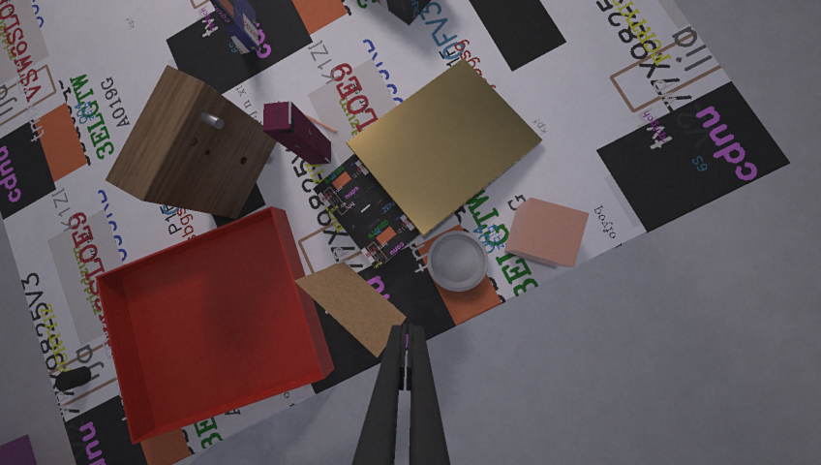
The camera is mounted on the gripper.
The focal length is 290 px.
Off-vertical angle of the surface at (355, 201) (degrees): 90
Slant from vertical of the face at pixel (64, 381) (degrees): 90
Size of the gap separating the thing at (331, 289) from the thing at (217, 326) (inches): 1.1
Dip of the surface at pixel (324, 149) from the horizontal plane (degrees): 90
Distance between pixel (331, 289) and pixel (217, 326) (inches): 6.1
